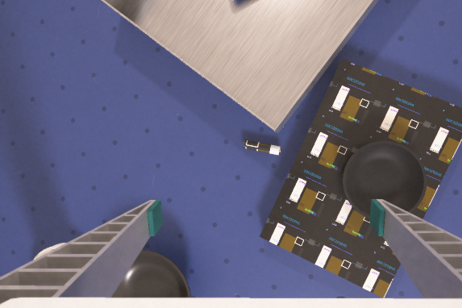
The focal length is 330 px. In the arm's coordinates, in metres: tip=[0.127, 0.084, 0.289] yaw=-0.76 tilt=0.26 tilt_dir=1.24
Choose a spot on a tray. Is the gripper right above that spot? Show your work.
Tray: pixel (253, 27)
Where the gripper would land: (285, 180)
Offset right in the image ~ -0.038 m
Offset up in the image ~ 0.184 m
Image right, in the arm's axes = (cos(yaw), sin(yaw)) = (cos(-0.76), sin(-0.76)) = (0.725, -0.689)
Image up, in the arm's axes = (-sin(yaw), cos(yaw)) = (0.689, 0.725)
Move = offset right * image right + offset up * image up = -0.038 * (0.725, -0.689) + 0.184 * (0.689, 0.725) = (0.099, 0.160) m
Goal = tip + move = (0.127, 0.084) + (0.099, 0.160) = (0.226, 0.244) m
Distance to move = sqrt(0.099**2 + 0.160**2) = 0.188 m
Lined up (within 0.02 m)? 0.188 >= 0.02, so no
